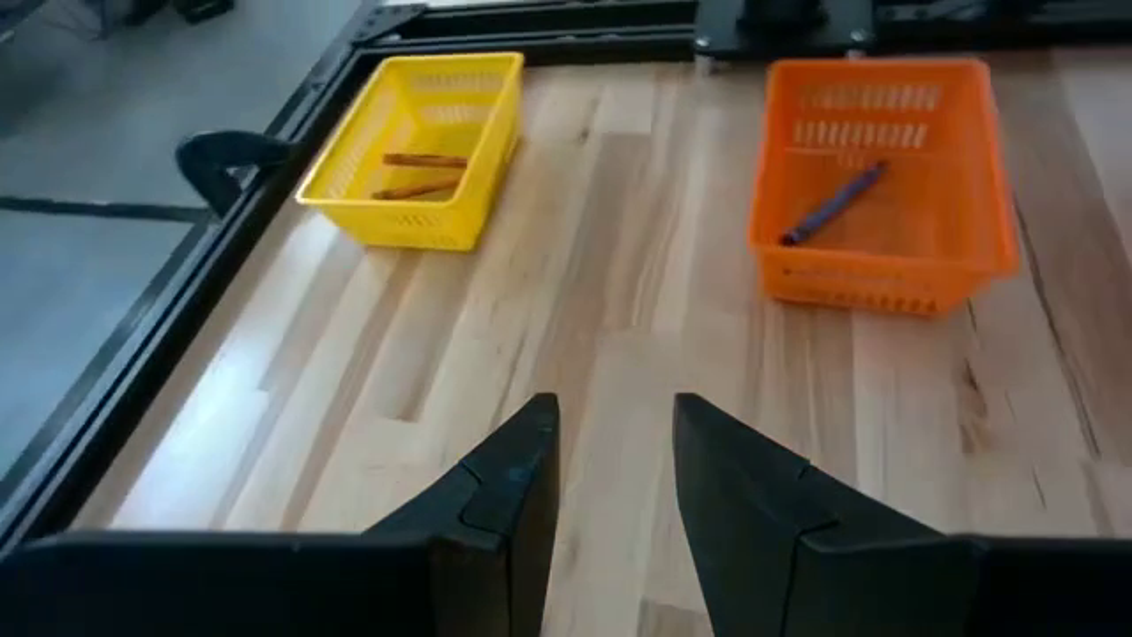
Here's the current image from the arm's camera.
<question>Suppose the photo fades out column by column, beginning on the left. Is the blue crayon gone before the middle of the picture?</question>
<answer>no</answer>
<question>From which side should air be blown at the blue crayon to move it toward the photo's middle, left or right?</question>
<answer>right</answer>
